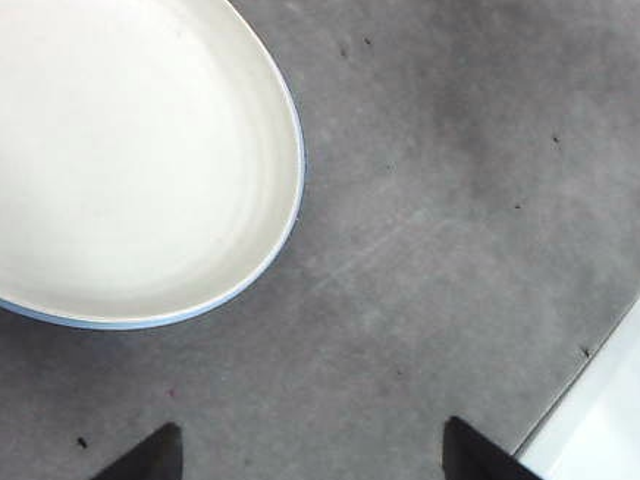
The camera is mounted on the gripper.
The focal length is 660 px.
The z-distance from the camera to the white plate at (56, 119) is 31 centimetres.
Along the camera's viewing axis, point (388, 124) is 43 centimetres out.
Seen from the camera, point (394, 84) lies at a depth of 44 centimetres.
